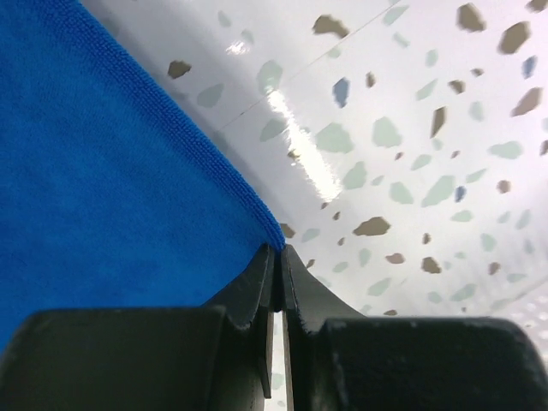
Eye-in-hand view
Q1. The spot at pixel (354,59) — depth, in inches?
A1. 7.5 inches

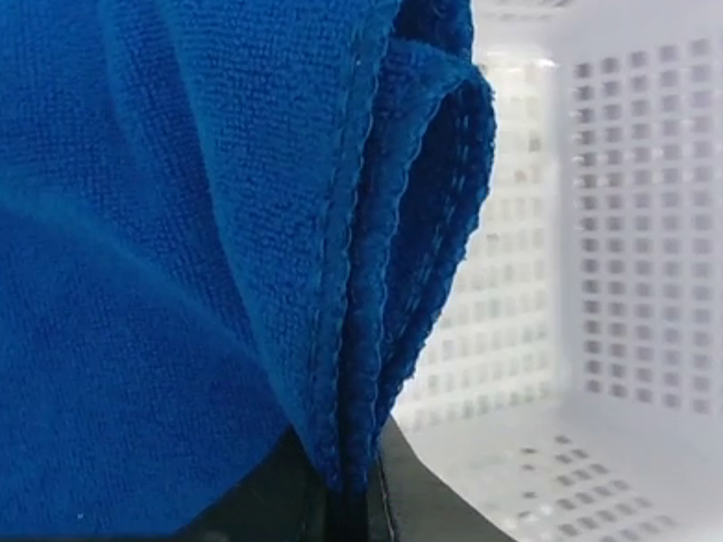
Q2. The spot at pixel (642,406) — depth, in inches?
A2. 13.9 inches

